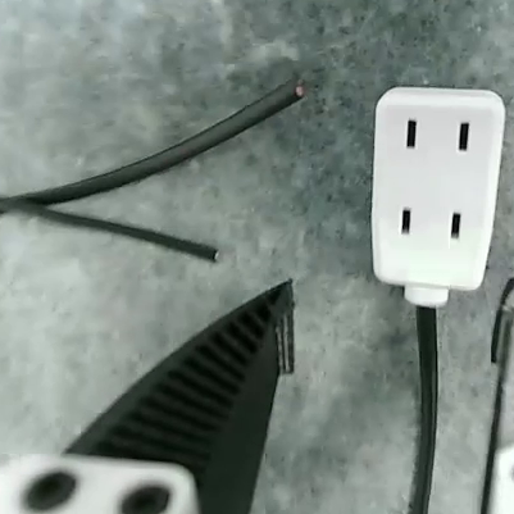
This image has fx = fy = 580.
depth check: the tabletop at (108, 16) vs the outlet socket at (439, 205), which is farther The tabletop.
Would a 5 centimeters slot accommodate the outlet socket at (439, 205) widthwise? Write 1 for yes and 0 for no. 1
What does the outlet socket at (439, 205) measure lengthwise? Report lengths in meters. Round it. 0.05 meters.
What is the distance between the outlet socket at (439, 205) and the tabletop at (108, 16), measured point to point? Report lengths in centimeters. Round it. 11 centimeters.
